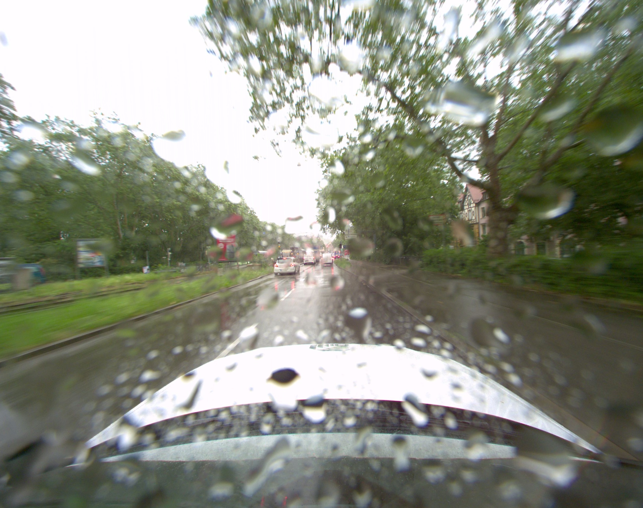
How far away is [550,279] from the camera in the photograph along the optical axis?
275 inches

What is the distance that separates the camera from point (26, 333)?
15.1 ft

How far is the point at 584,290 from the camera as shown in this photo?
6.23 m

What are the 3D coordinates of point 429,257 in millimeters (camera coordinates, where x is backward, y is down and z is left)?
(-15843, 326, -6791)

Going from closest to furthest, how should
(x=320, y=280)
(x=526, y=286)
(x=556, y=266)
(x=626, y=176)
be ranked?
(x=626, y=176)
(x=556, y=266)
(x=526, y=286)
(x=320, y=280)

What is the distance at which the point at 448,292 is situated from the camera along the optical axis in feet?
26.7

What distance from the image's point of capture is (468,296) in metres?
7.21

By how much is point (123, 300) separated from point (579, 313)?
38.1 ft

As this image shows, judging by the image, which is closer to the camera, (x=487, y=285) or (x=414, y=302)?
(x=414, y=302)

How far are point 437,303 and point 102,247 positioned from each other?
21.3 metres

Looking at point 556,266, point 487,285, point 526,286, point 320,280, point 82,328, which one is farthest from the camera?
point 320,280

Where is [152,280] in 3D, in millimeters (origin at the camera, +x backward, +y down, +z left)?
(-19581, 2209, 14132)

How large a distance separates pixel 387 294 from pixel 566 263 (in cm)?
495

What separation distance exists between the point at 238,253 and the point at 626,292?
16.5 metres

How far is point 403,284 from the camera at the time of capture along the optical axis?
10770 mm

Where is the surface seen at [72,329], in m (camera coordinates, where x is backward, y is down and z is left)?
(-5.14, 1.62, 5.42)

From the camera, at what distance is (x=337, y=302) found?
7.64 metres

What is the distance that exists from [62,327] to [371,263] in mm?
27905

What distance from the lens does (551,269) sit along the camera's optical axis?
7.13 metres

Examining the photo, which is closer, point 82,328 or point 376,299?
point 82,328

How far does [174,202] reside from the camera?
32.7 meters

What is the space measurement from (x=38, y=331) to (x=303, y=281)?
403 inches

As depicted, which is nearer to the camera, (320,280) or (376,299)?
(376,299)
